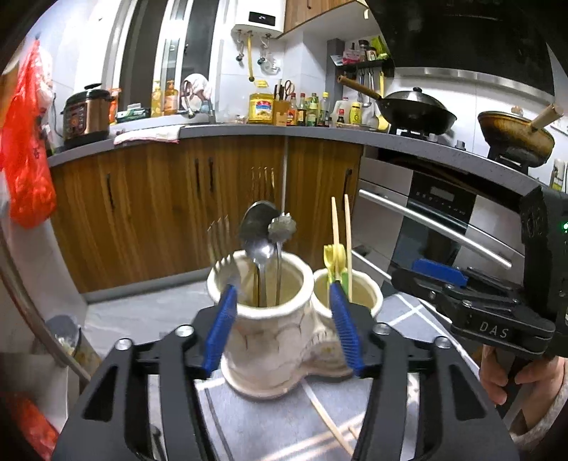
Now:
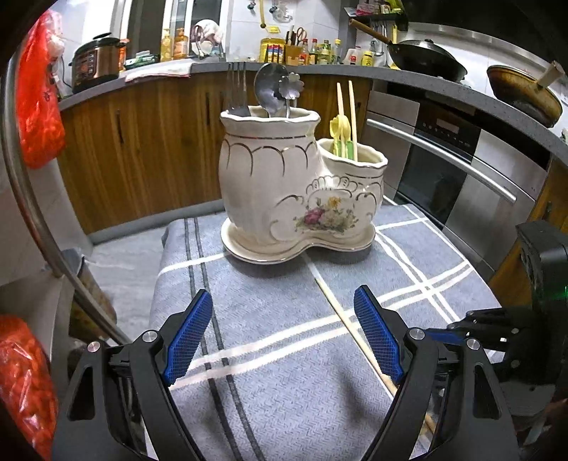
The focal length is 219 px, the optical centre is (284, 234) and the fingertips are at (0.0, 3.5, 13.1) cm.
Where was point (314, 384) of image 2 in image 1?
out of view
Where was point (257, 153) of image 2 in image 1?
[250, 337]
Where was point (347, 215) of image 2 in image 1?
[340, 357]
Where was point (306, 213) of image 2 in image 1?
[302, 362]
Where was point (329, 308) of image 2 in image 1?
[323, 426]
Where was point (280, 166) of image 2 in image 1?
[274, 347]
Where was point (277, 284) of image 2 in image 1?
[277, 408]
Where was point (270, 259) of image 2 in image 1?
[270, 392]
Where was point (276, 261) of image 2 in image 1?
[275, 395]
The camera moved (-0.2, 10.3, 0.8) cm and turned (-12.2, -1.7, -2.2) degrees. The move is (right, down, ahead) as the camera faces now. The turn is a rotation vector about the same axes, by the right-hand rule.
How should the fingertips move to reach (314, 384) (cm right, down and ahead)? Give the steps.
In image 1: out of view, so can't triangulate
Depth ≈ 14.1 cm
Right of the camera ≈ 2.4 cm
Down from the camera ≈ 11.7 cm
Offset = (right, down, depth) - fingertips = (2.4, 11.7, 14.1) - (0.0, 3.5, 13.1) = (2.4, 8.2, 1.0) cm
Is that point where the fingertips would close? no
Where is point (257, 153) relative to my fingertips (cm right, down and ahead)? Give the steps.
In image 1: (250, 337)
Lens distortion: too large to triangulate
Depth ≈ 15.4 cm
Right of the camera ≈ -2.0 cm
Down from the camera ≈ -6.0 cm
Offset = (right, down, depth) - fingertips = (-2.0, -6.0, 15.4) - (0.0, 3.5, 13.1) = (-2.0, -9.5, 2.3) cm
Is that point where the fingertips would close? no
